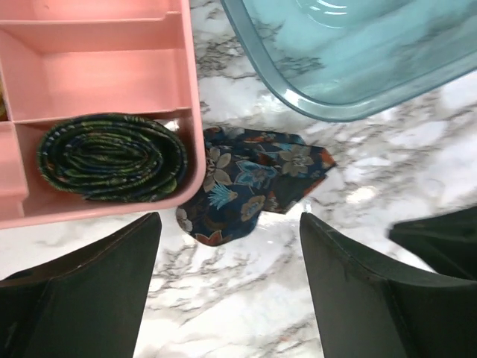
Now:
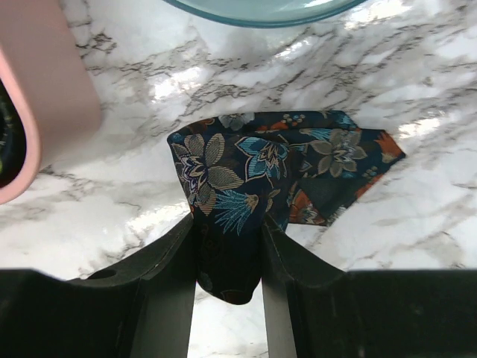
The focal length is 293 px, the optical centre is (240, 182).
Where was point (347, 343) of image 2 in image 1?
on the gripper
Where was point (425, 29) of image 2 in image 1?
[382, 126]
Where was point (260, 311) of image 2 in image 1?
[271, 306]
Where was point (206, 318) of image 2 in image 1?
[230, 311]
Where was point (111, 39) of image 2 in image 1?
[206, 105]
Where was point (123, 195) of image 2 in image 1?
hidden
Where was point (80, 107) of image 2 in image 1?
hidden
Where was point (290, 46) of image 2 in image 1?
[310, 125]
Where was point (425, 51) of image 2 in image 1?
[383, 138]
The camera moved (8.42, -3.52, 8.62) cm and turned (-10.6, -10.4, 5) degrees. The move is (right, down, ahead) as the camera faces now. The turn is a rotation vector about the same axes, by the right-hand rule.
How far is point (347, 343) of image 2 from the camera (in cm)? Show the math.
Same point in image 1: it moves with the camera, so can't triangulate
Depth ≈ 3.4 cm
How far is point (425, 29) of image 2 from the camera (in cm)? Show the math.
Same point in image 1: (382, 126)
Lens distortion: small
Corrected for the turn = (382, 126) rotated by (10.6, 10.4, -5) degrees = (458, 39)
Parallax in x = 458 − 425 = 33 px
Pixels from centre = 458 − 240 = 218 px
Depth = (focal length × move right − pixels from centre × move ahead) ÷ parallax = (293 × 8.42 − 218 × 8.62) ÷ 33 = (2467.06 − 1879.16) ÷ 33 = 587.9 ÷ 33 = 17.8 cm
